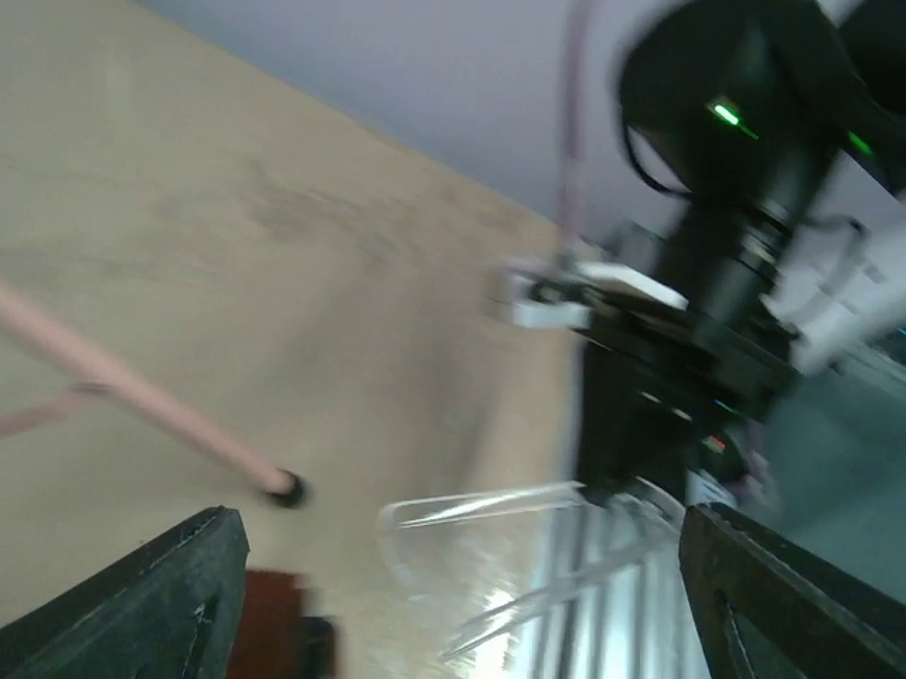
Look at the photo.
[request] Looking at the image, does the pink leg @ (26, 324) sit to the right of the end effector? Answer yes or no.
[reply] no
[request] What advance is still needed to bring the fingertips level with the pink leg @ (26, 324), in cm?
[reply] about 9.2 cm
